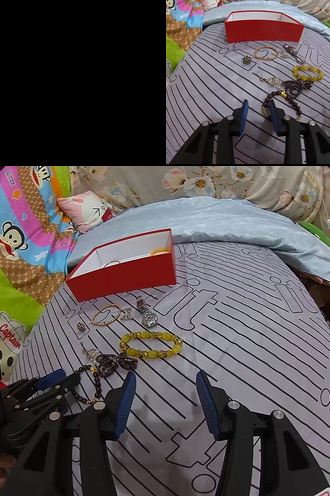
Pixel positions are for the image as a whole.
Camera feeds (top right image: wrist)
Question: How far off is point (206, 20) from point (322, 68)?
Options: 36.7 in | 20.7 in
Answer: 20.7 in

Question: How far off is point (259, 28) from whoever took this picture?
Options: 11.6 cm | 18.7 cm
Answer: 18.7 cm

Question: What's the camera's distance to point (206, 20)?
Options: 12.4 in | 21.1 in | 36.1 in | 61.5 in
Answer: 12.4 in

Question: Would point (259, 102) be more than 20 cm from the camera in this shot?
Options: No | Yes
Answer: No

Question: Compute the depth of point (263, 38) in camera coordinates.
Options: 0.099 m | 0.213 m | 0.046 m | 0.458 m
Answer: 0.213 m

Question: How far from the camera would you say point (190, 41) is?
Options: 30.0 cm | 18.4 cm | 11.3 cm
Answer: 30.0 cm

